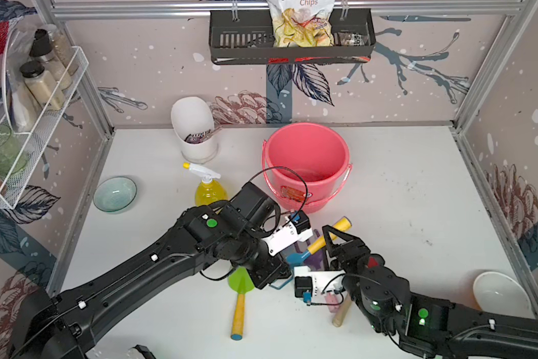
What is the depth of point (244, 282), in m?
0.90
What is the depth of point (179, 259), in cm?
49.4
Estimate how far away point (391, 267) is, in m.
0.90
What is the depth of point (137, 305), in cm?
47.0
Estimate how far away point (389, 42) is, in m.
1.08
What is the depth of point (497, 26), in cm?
103.6
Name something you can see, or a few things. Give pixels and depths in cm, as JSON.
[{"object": "white paper cup", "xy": [191, 115], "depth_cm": 108.1}]
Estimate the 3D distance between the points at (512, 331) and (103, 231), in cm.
91.4
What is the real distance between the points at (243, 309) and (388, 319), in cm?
36.5
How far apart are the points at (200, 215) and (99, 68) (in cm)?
76.5
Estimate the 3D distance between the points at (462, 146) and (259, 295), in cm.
82.9
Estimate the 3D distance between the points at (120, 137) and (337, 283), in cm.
86.7
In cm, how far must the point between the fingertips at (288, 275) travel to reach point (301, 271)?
7.2
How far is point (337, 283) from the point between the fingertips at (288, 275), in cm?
10.2
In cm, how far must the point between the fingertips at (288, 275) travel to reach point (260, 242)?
13.2
